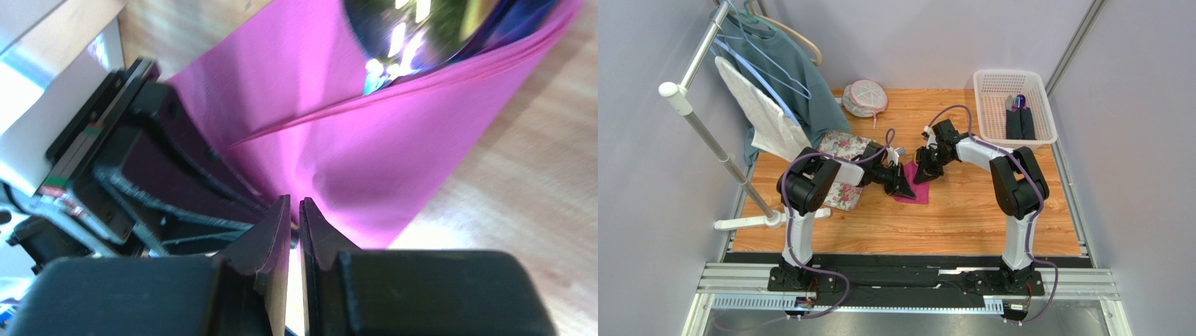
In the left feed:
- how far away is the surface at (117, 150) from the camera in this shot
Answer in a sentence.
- I'd say 0.108 metres.
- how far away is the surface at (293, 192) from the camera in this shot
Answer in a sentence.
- I'd say 0.171 metres.
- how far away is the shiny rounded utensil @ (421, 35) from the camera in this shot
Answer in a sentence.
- I'd say 0.094 metres.
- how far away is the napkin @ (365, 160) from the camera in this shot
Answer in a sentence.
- I'd say 0.132 metres.
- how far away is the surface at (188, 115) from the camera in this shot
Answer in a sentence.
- I'd say 0.142 metres.
